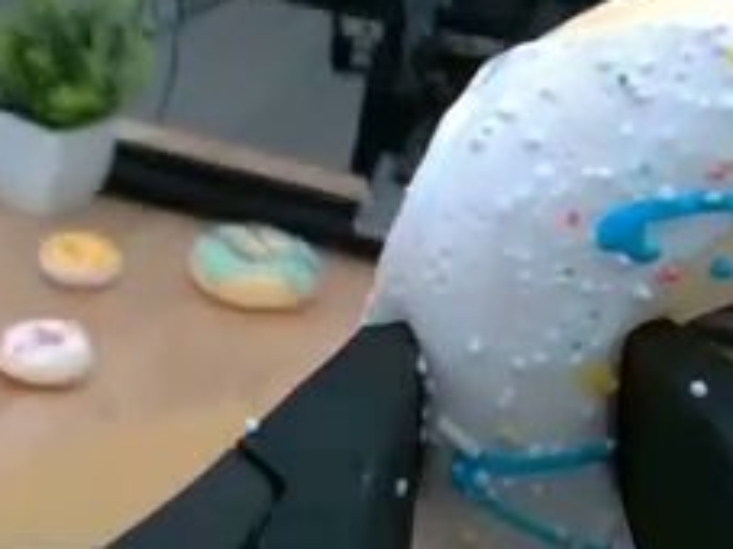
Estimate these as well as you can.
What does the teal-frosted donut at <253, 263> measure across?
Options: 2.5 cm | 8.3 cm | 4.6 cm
8.3 cm
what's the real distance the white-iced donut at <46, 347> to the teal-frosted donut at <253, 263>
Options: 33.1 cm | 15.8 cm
15.8 cm
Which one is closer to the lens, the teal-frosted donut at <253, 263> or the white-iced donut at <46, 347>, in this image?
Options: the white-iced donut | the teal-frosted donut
the white-iced donut
